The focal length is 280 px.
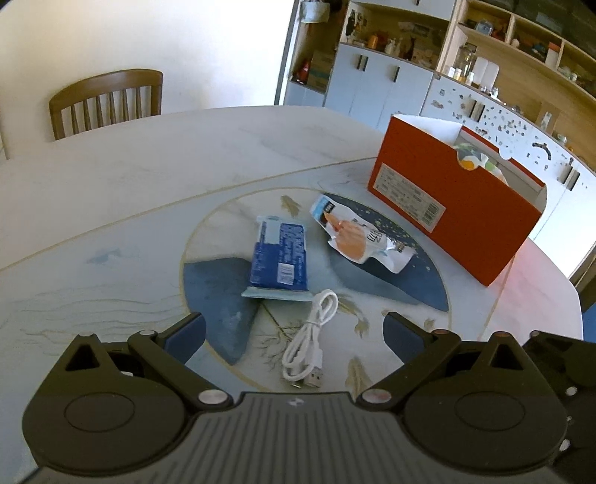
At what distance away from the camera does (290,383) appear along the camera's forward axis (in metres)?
0.161

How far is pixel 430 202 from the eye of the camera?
0.975ft

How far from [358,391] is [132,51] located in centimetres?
119.5

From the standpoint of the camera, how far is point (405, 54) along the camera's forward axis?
1912 millimetres

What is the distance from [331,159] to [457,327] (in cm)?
30.2

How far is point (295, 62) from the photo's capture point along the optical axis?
8.633 ft

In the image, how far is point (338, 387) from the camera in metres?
0.164

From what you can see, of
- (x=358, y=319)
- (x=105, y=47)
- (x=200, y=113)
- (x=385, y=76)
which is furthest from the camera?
(x=385, y=76)

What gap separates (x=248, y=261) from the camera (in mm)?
231

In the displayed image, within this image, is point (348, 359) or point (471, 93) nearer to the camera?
point (348, 359)

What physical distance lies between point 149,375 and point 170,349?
0.085 ft

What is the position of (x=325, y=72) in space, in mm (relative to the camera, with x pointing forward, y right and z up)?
(2379, 300, 1749)

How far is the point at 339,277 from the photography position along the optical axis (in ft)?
0.777

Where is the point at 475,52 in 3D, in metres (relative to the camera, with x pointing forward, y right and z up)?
(1.454, 1.450, 1.562)

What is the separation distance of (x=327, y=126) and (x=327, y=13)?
2.825 m

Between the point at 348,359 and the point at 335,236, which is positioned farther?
the point at 335,236

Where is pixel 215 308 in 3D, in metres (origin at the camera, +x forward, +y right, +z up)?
(0.191, -0.057, -0.044)

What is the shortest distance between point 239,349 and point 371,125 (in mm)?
2461

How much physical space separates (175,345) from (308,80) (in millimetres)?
3065

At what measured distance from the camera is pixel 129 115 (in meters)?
0.860

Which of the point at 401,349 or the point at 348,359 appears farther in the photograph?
the point at 348,359

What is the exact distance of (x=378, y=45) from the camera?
2031mm

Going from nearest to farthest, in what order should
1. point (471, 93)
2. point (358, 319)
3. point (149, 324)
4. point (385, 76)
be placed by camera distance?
point (149, 324) → point (358, 319) → point (471, 93) → point (385, 76)
